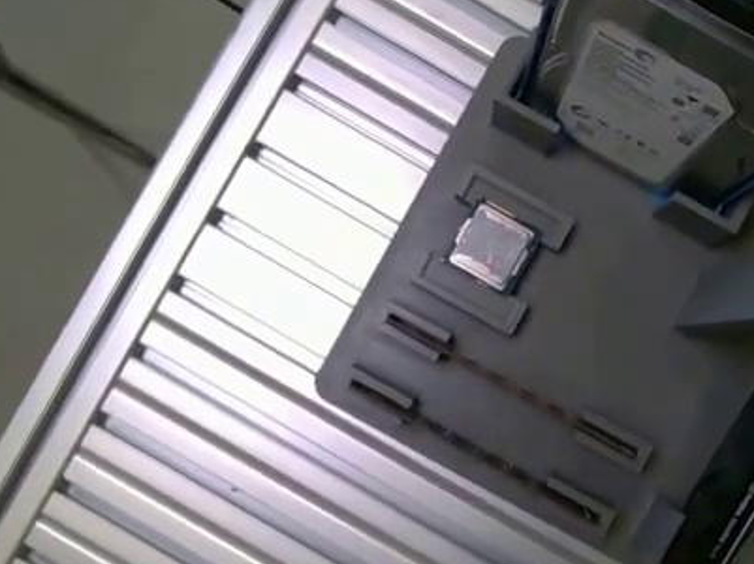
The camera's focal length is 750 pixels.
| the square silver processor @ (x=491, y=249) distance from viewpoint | 36 cm. |
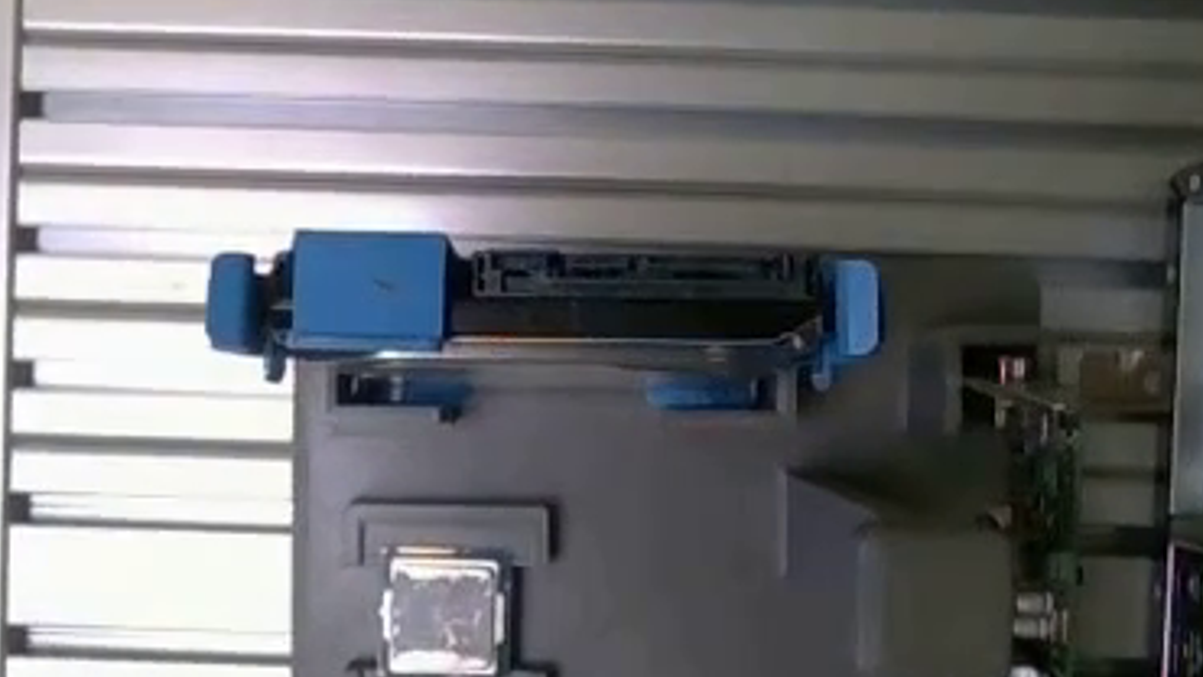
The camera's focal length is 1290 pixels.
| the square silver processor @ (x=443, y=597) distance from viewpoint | 36 cm. |
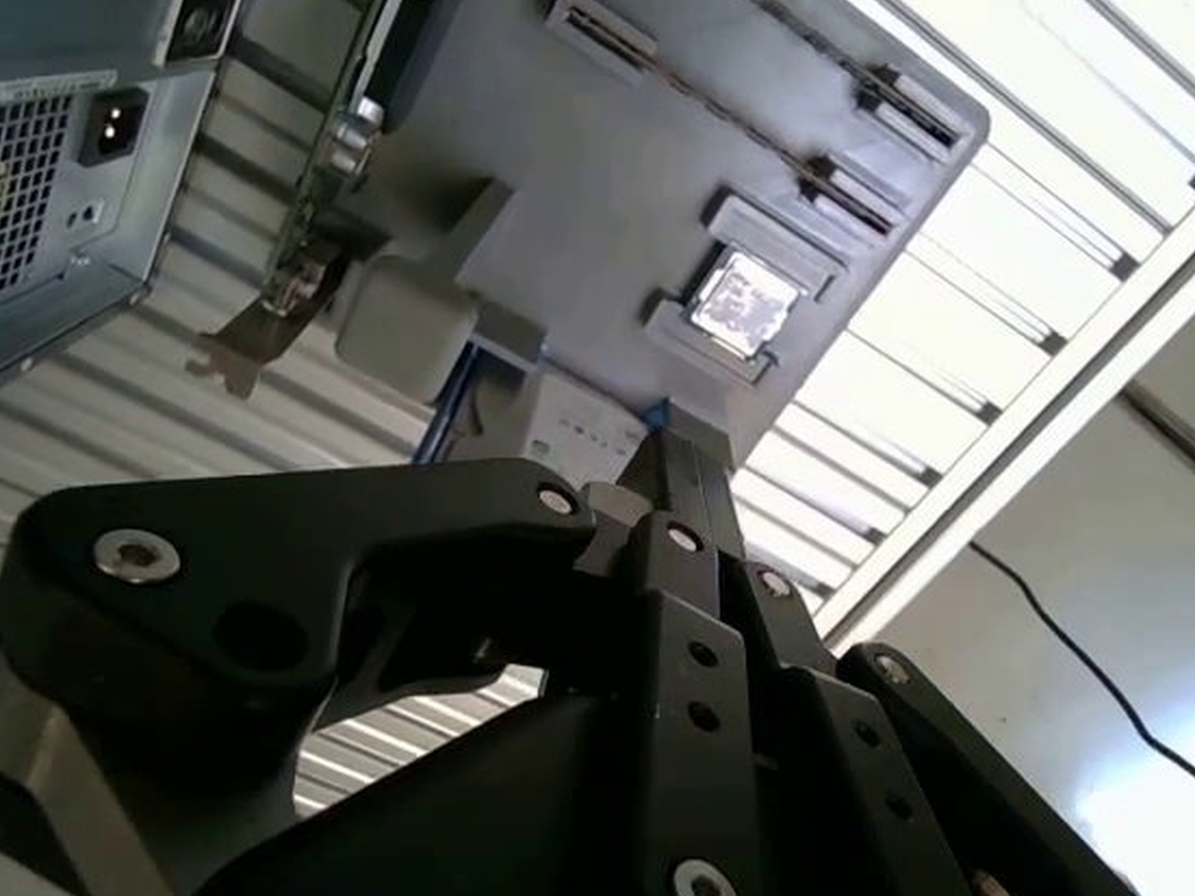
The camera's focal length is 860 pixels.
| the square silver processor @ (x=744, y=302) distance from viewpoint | 34 cm. |
